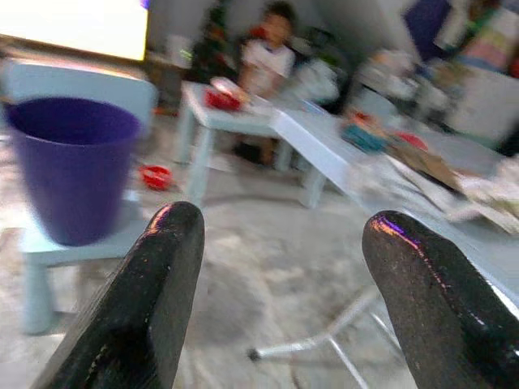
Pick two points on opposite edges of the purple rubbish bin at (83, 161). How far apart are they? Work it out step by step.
True size ~ 36.6 cm
Endpoints: (68, 98), (101, 237)
Apparent size = sqrt((101 - 68)**2 + (237 - 98)**2) = 143 px
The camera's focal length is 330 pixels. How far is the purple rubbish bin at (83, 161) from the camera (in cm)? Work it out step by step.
Distance from the camera = focal length * true size / apparent size = 330 * 36.6 / 143 = 84.5 cm
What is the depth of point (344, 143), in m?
0.589
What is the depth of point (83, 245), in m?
0.846
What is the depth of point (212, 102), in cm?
142.3
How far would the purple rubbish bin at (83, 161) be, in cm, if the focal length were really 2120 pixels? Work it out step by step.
Distance from the camera = focal length * true size / apparent size = 2120 * 36.6 / 143 = 542.6 cm
